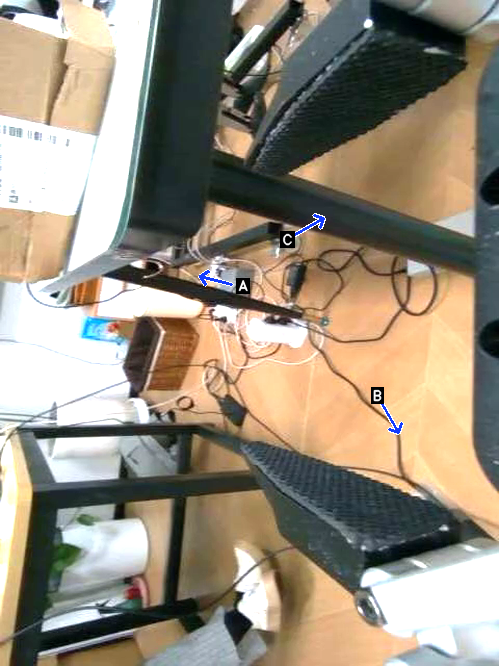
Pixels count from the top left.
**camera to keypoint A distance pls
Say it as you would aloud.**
two hundred six centimetres

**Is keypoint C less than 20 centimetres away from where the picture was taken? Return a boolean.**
false

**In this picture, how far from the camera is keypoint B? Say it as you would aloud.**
ninety-eight centimetres

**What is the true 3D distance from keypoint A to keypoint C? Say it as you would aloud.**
one hundred seventy-four centimetres

